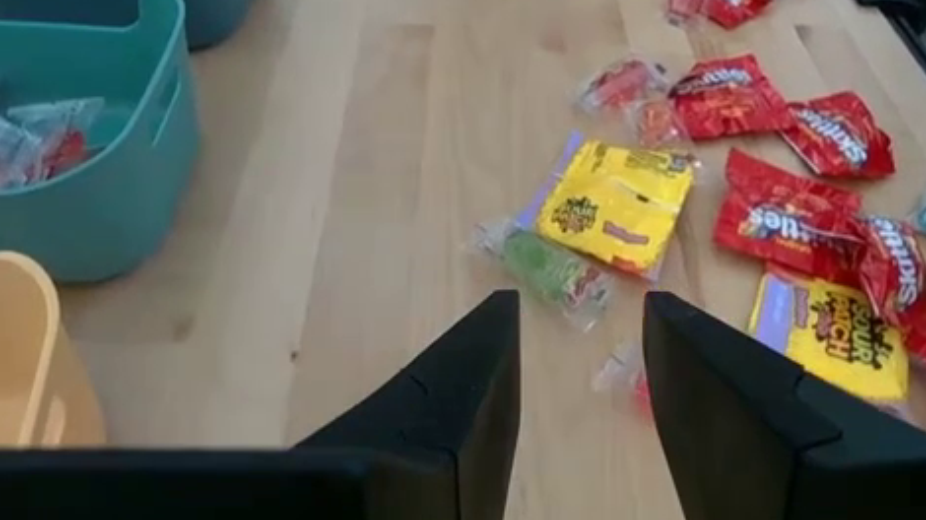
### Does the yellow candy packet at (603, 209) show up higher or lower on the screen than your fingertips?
In the shot, the yellow candy packet at (603, 209) appears higher than the fingertips.

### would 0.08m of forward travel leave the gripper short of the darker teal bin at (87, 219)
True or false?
true

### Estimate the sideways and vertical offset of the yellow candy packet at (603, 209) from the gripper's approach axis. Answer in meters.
It's 0.024m right and 0.062m down in the gripper's frame.

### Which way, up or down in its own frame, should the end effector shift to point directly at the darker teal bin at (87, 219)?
To aim directly at the darker teal bin at (87, 219), the end effector must shift, in its own frame, down.

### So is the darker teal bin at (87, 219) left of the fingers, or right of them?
Left, no doubt.

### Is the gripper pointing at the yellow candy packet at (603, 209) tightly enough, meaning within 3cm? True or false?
false

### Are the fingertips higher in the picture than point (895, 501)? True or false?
True.

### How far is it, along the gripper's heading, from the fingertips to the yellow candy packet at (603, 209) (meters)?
About 0.220m, forward only.

